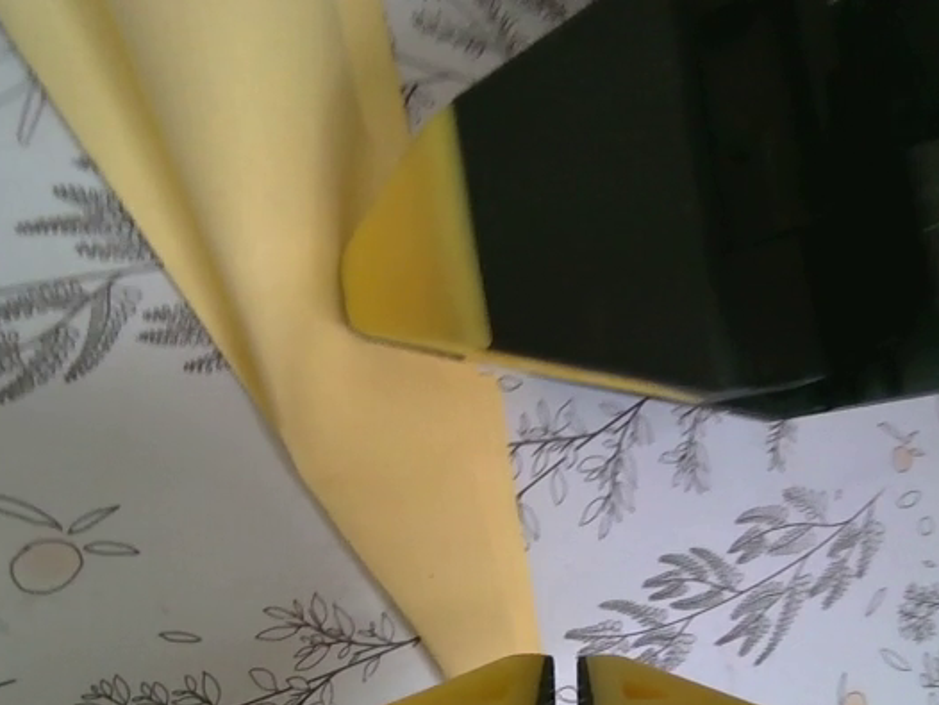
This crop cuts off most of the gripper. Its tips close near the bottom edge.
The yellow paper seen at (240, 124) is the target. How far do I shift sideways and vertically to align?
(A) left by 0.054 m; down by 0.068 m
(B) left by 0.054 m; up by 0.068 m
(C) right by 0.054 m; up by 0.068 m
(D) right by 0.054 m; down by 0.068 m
B
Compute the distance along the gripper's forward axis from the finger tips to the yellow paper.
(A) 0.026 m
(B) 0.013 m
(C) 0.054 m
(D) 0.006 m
C
